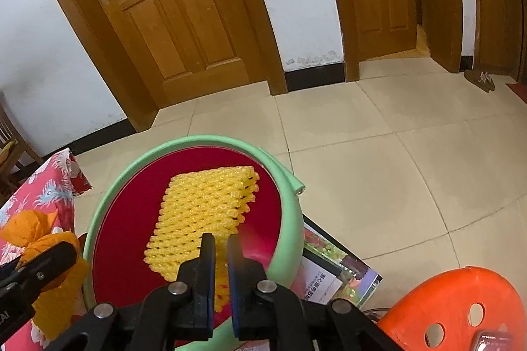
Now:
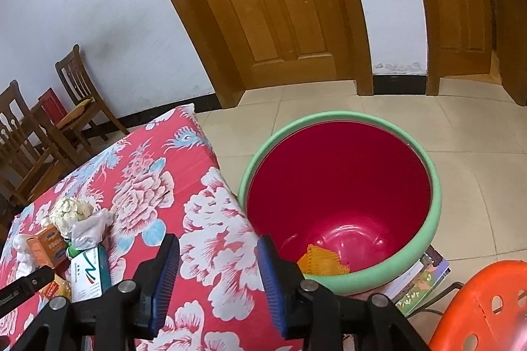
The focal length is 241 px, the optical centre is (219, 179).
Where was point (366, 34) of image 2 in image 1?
[272, 32]
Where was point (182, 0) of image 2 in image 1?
[84, 28]
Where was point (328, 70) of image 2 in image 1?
[239, 74]
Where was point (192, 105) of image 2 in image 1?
[67, 149]
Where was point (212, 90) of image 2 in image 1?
[124, 116]
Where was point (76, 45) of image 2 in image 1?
out of view
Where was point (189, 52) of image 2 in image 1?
[97, 80]
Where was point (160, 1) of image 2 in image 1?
[65, 32]
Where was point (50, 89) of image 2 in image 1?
out of view
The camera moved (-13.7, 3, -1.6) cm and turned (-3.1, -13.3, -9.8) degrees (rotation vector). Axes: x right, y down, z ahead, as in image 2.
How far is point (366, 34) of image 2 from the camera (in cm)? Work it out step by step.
Match in image 1: (272, 32)
Lens distortion: too large to triangulate
Depth ~ 87.2 cm
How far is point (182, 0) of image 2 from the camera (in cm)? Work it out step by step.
Match in image 1: (84, 28)
Lens distortion: too large to triangulate
Depth ~ 107.3 cm
